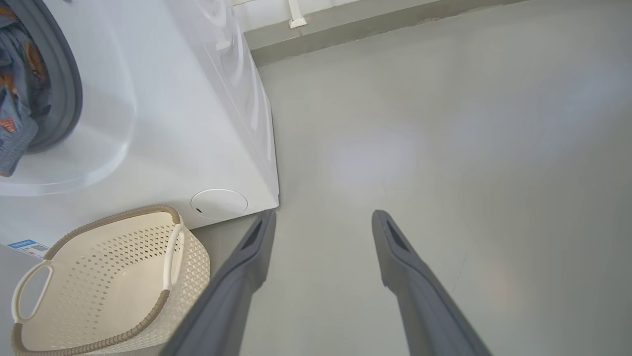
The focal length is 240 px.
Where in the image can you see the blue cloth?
(15, 99)

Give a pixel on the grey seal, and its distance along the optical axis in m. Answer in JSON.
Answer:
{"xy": [74, 89], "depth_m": 0.276}

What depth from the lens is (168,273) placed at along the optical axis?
318mm

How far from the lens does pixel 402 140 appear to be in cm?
54.3

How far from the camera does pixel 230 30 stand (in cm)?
43.8

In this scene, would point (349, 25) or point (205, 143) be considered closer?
point (205, 143)

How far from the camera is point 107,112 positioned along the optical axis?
30.5 cm

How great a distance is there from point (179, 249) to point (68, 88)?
254 millimetres

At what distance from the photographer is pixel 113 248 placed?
0.454 meters

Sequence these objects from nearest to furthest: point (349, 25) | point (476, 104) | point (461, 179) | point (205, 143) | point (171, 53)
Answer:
point (171, 53) < point (205, 143) < point (461, 179) < point (476, 104) < point (349, 25)

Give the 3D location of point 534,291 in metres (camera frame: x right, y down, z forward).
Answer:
(0.300, 0.157, 0.317)

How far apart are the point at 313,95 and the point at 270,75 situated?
21.8cm

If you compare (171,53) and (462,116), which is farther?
(462,116)

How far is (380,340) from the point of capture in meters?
0.326

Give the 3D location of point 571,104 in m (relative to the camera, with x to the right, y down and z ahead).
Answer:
(0.557, -0.158, 0.497)

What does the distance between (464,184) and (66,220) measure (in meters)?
0.729

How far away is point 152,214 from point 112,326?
227 mm

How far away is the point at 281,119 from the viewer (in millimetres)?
677

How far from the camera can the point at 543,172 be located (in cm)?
42.0
